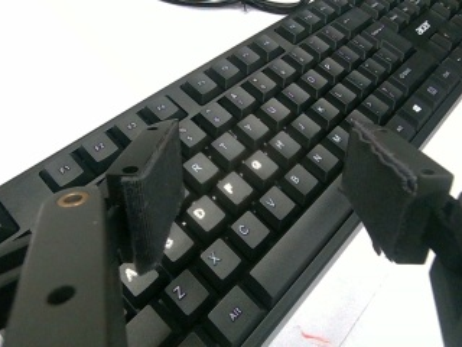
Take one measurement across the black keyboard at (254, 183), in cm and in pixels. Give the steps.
True size ≈ 12.9 cm
Edges: (189, 74), (312, 280)
Size in pixels = √((312 − 189)² + (280 − 74)²) = 240 px
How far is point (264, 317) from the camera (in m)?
0.13
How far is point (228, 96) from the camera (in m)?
0.18
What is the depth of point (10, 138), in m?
0.17
